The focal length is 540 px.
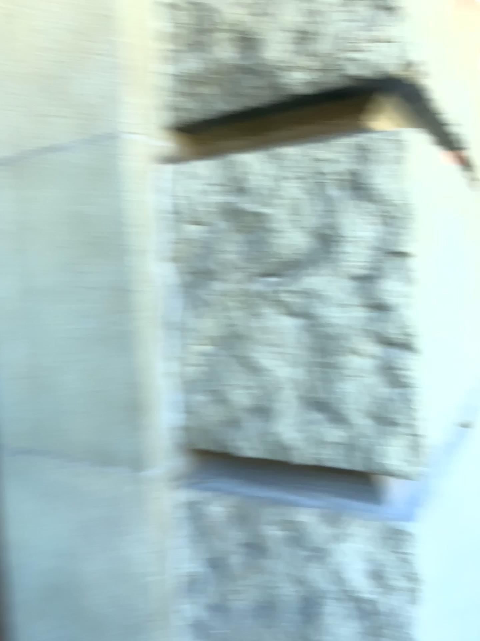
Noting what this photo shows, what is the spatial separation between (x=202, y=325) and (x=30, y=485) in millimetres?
453

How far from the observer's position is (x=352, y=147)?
690 mm

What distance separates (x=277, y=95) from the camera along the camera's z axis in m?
0.74

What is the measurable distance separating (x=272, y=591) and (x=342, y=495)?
0.18 m

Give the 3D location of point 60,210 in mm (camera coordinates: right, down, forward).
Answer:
(-288, -172, 859)

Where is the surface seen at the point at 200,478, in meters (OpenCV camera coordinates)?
(-0.07, 0.26, 0.88)

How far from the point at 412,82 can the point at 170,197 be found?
38cm

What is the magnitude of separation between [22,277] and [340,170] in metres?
0.56

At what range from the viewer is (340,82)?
2.27 feet

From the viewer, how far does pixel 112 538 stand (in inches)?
34.2

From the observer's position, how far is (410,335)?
683 millimetres

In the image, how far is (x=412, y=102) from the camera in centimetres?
79

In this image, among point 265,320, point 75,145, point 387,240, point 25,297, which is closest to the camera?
point 387,240

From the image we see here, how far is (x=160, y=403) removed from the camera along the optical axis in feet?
2.79

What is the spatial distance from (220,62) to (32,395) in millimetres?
619

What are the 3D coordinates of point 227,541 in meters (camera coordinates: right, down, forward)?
(-0.02, 0.34, 0.83)

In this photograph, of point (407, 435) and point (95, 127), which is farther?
point (95, 127)

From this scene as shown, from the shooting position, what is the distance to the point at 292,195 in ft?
2.40

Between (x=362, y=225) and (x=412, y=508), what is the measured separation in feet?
1.30

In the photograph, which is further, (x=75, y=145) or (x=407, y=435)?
(x=75, y=145)

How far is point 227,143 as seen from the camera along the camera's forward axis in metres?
0.86

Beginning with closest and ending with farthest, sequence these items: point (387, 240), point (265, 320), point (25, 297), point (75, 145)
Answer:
1. point (387, 240)
2. point (265, 320)
3. point (75, 145)
4. point (25, 297)
